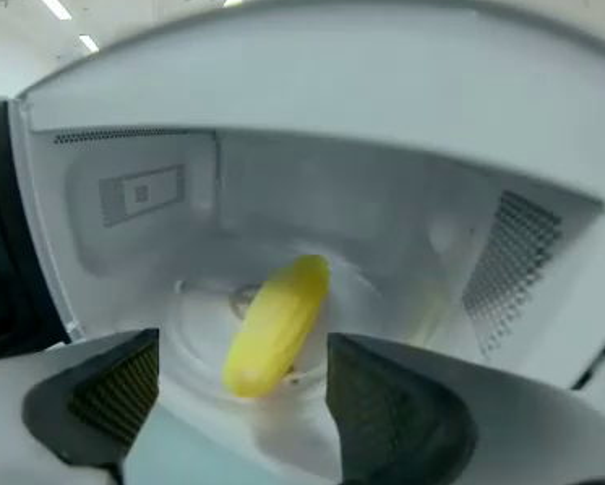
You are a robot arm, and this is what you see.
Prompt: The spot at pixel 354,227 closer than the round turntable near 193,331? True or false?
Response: false

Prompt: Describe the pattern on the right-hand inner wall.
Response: It has a panel of small dark perforations arranged in a grid.

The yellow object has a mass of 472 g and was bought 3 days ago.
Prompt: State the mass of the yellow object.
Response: 472 g

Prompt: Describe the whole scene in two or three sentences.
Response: A yellow, elongated object that looks like a corn cob rests on a clear round plate inside an open white microwave. Two dark-padded gripper fingers reach in from the bottom of the view. Bright ceiling lights are visible at the top left.

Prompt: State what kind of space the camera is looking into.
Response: It is looking into the white interior of an open microwave.

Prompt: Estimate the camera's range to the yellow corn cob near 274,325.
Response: 17.8 cm

